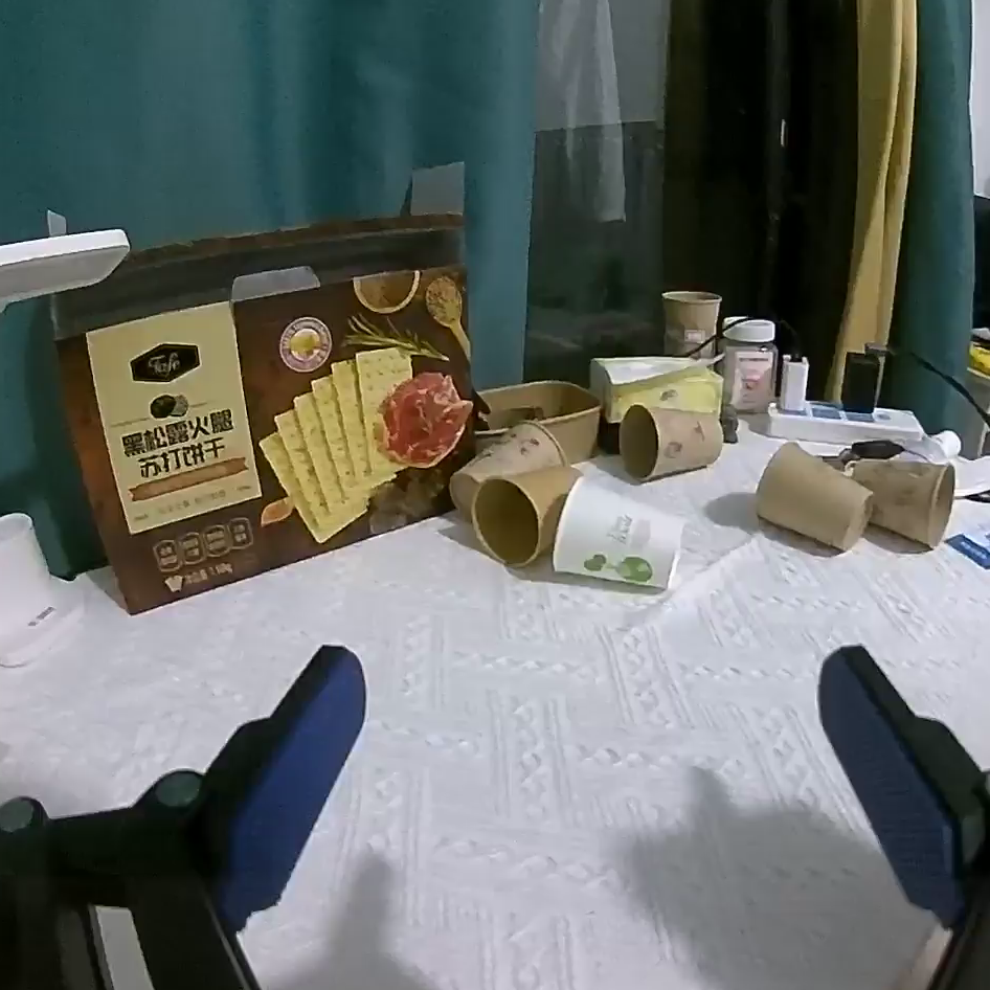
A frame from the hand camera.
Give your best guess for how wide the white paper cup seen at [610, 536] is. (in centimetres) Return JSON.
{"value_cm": 8.4}
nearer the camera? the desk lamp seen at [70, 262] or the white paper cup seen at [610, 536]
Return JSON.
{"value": "desk lamp"}
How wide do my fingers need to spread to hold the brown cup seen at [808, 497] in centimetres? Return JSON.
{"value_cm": 6.0}
